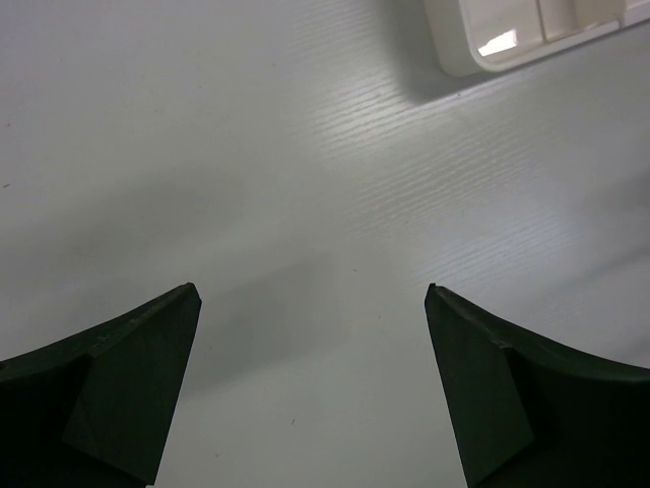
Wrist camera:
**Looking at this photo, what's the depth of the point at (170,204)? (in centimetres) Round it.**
25

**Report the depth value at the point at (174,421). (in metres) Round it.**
0.28

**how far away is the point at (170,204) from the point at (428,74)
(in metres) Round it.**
0.18

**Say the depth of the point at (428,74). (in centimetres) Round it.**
25

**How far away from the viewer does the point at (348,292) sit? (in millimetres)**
274

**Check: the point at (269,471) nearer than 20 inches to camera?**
Yes.

